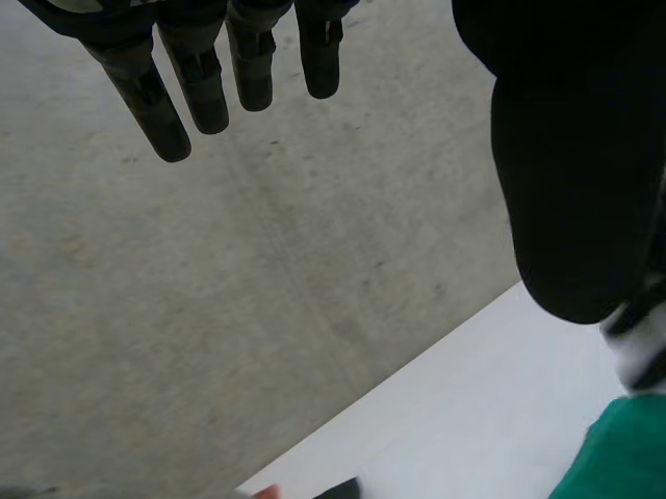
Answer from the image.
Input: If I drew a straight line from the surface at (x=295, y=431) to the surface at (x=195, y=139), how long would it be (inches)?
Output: 18.5 in
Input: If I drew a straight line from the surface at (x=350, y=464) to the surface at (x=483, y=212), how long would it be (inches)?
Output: 20.0 in
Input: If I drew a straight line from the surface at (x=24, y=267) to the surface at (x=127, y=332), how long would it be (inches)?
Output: 6.1 in
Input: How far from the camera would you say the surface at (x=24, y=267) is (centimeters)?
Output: 53.5 cm
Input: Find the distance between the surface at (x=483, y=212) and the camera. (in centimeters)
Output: 76.9 cm
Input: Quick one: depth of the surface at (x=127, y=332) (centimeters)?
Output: 56.4 cm
